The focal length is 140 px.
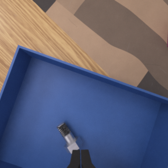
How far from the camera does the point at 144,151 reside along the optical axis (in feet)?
0.767

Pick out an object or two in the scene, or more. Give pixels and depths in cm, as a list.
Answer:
- bin (86,113): 22.7 cm
- bolt (69,138): 20.4 cm

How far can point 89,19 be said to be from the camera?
23.6 centimetres

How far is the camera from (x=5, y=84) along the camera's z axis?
16.8 cm

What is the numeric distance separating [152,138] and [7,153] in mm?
239

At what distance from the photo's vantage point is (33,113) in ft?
0.722

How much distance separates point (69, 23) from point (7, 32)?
0.106 metres

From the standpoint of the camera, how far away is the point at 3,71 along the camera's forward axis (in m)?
0.221

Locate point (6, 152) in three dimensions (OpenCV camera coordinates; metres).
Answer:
(-0.126, 0.112, 0.215)

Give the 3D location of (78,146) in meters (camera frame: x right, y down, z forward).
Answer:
(-0.008, 0.093, 0.201)

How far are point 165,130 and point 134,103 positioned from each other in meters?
0.057

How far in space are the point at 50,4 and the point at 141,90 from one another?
0.671 feet

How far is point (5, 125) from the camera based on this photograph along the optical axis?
21.1 centimetres

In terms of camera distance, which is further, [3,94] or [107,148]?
[107,148]

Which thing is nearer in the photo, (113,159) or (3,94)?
(3,94)

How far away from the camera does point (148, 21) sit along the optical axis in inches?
9.64

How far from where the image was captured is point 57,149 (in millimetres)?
222
